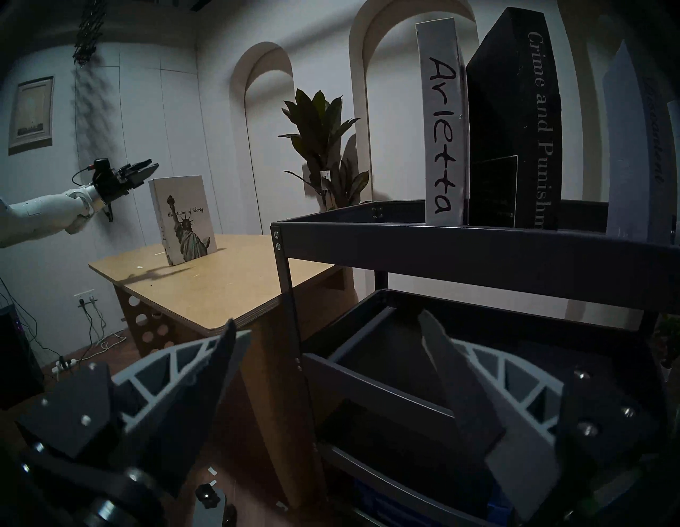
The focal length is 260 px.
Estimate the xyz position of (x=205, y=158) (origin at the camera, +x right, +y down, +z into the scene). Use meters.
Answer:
(-1.338, -1.088, 2.507)

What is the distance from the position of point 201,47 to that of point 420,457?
3416 millimetres

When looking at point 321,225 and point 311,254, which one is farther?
point 311,254

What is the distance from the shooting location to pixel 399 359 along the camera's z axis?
21.32 inches

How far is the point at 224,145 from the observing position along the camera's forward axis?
2.37 meters

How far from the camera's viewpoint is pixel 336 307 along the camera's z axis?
28.60 inches

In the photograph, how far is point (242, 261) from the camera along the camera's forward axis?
74.4 centimetres

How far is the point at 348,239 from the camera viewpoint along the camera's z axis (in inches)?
13.55

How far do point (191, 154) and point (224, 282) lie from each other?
2410 mm

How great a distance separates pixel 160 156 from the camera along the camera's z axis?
83.60 inches

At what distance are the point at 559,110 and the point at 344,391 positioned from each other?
479 mm

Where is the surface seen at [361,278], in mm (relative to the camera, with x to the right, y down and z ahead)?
(193, 108, 2013)

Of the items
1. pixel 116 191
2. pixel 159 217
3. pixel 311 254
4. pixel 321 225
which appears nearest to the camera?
pixel 321 225

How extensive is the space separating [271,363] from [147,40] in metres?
3.01

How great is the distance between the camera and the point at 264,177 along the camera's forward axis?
2.48 meters

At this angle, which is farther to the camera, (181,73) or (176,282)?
(181,73)

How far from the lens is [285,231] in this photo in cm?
41.9

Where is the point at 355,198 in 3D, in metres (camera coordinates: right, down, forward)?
(0.135, -0.463, 1.786)

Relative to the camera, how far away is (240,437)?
1.01 metres

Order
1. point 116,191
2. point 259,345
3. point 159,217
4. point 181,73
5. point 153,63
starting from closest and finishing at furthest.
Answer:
point 259,345
point 116,191
point 159,217
point 153,63
point 181,73

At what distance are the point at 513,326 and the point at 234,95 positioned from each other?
2764mm

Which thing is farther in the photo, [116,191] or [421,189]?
[421,189]

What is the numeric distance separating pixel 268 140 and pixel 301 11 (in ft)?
3.58
